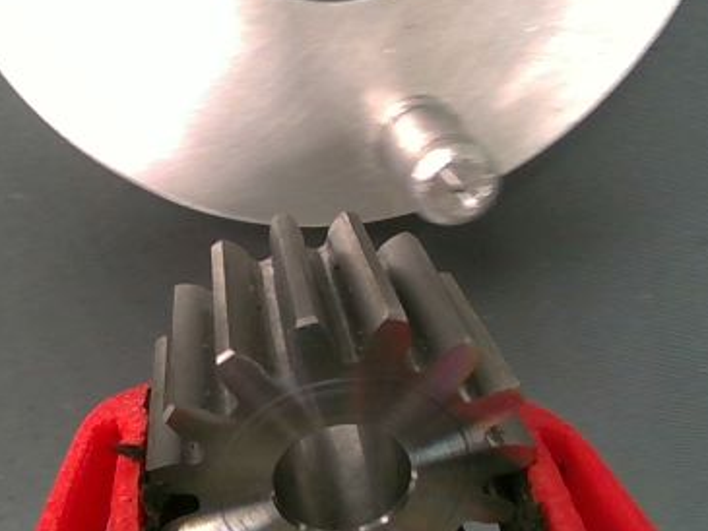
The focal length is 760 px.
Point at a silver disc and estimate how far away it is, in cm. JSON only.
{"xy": [233, 95], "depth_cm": 14.2}
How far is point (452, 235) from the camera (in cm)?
16.5
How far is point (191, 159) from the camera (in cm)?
14.6
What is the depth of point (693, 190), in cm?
16.6
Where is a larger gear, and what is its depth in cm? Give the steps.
Position in the image: (338, 398)
Opposite edges: (148, 456), (504, 367)
Apparent size = √((504 − 148)² + (456 − 367)²) = 367 px
Physical size ≈ 3.8 cm
Depth = focal length × physical size ÷ apparent size = 760 × 3.8 ÷ 367 = 7.9 cm
